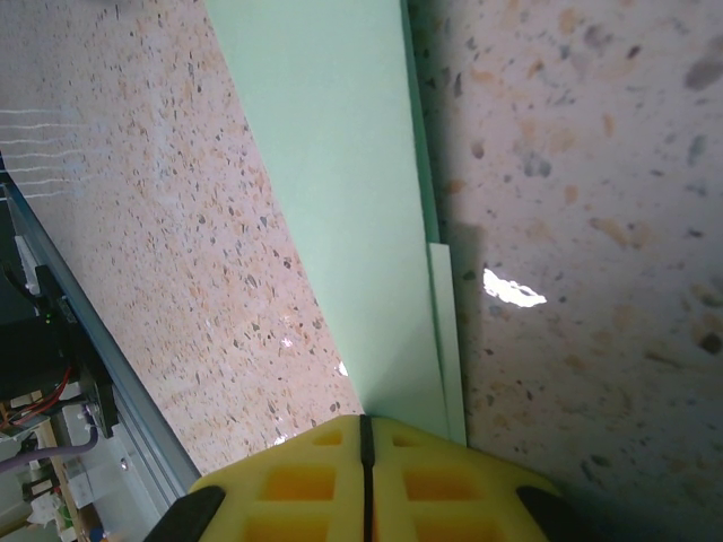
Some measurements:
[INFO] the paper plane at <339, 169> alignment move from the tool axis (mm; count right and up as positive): -6, 54
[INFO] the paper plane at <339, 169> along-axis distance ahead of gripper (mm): 13
